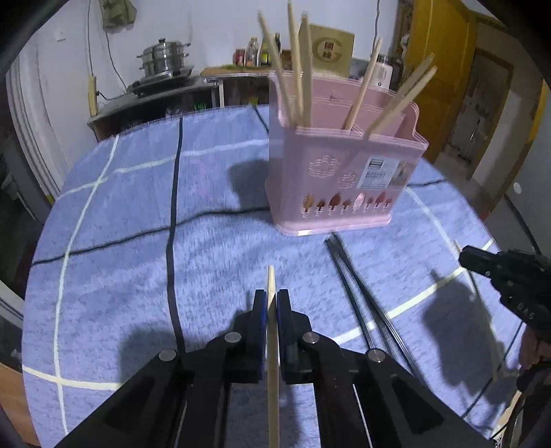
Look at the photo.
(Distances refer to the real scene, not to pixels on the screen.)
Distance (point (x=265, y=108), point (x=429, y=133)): 1697 millimeters.
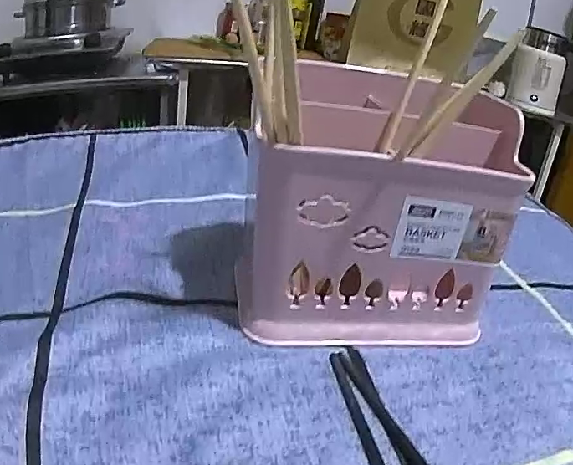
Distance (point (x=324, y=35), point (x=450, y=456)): 1483 millimeters.
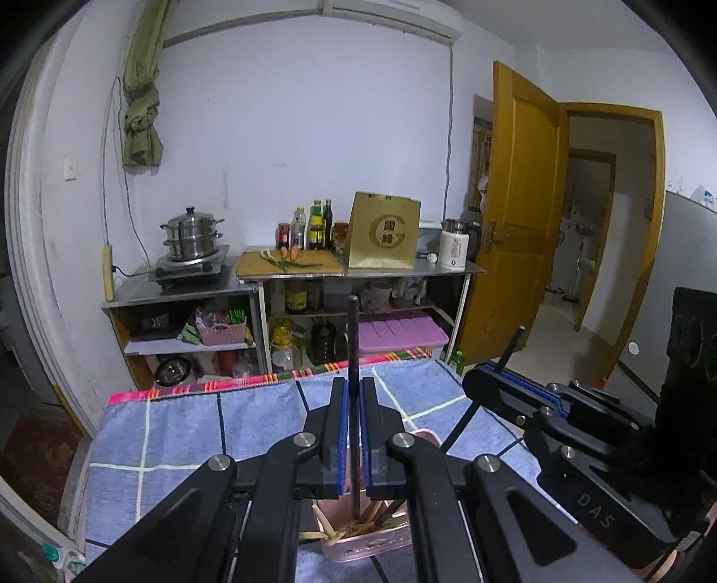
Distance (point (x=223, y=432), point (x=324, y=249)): 1162 millimeters.
